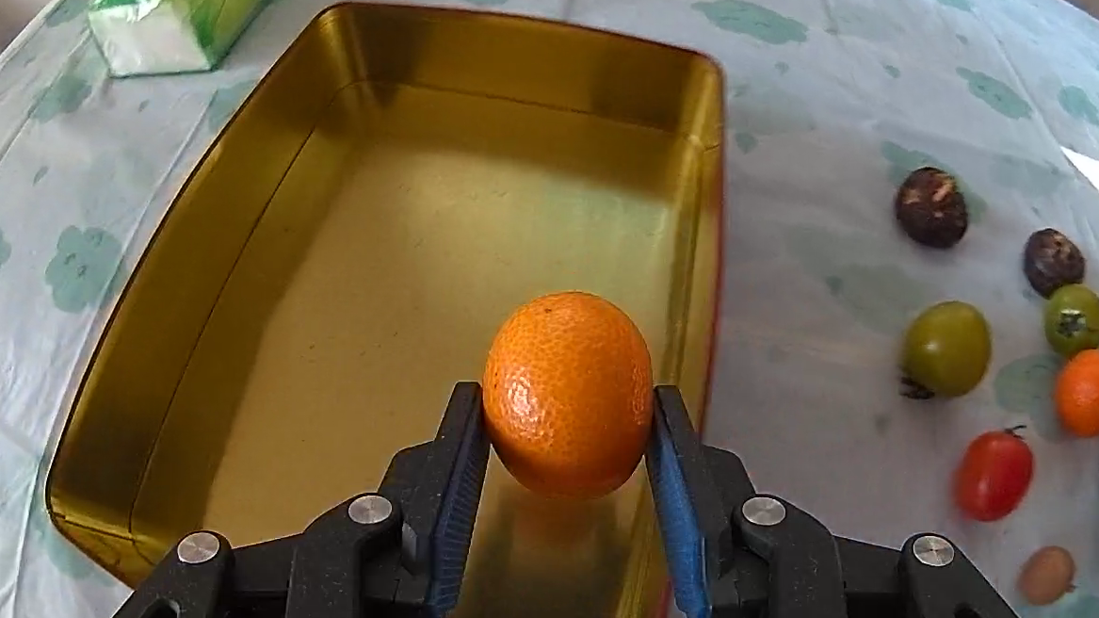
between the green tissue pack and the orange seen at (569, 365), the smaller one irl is the orange.
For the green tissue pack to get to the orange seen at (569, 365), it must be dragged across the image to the right.
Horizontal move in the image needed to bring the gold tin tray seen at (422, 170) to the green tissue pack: left.
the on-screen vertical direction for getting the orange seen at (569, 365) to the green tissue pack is up
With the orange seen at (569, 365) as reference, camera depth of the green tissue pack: farther.
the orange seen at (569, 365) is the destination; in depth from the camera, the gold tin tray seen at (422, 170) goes closer
